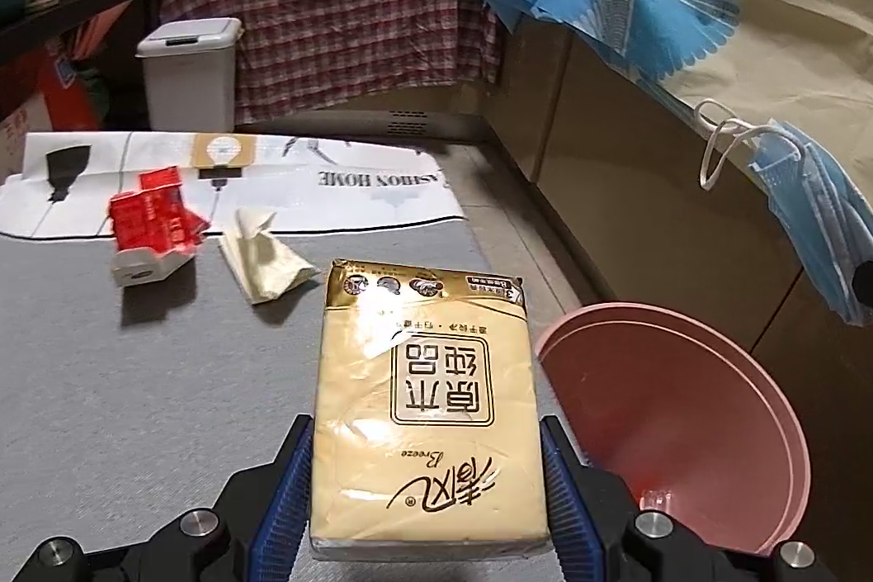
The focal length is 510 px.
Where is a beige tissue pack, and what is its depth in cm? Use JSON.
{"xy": [427, 422], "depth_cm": 10.6}
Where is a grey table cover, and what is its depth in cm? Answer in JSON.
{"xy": [32, 403], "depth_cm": 21.9}
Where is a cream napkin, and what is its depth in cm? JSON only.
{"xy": [266, 269], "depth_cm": 30.8}
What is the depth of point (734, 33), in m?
0.399
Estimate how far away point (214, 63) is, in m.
0.836
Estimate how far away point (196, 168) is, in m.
0.408
